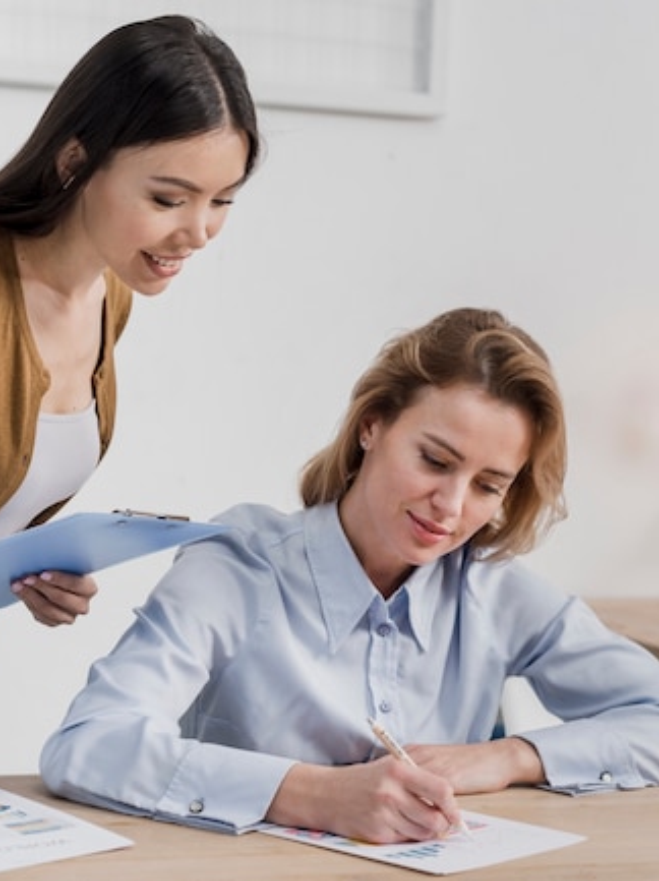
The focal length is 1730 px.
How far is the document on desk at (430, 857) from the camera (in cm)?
135.7
